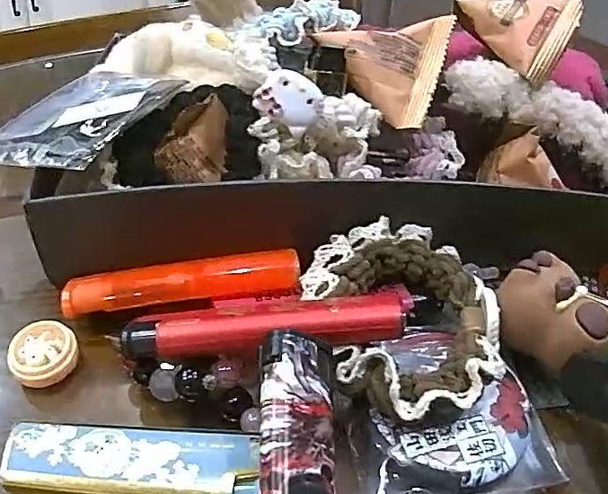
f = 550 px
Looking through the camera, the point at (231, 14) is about 28.3 cm away.
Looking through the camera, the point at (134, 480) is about 12.3 cm away.
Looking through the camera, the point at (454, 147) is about 22.2 cm away.
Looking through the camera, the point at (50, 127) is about 19.4 cm away.
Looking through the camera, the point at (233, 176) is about 19.1 cm away.
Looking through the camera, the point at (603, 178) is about 22.6 cm away.
